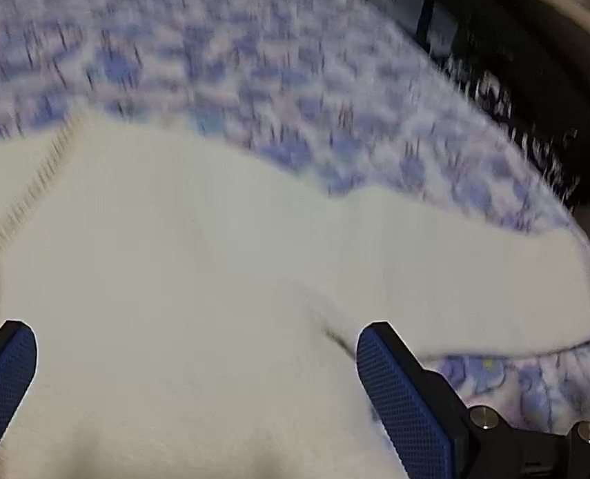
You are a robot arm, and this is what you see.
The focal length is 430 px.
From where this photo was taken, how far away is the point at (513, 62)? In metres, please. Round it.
Around 0.84 metres.
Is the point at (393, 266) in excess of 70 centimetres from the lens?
Nope.
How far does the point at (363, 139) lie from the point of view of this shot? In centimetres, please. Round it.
Around 51 centimetres.
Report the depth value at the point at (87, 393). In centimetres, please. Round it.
Around 23 centimetres.
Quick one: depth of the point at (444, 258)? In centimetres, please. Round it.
Around 41 centimetres.
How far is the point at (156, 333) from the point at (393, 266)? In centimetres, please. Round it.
Around 21 centimetres.
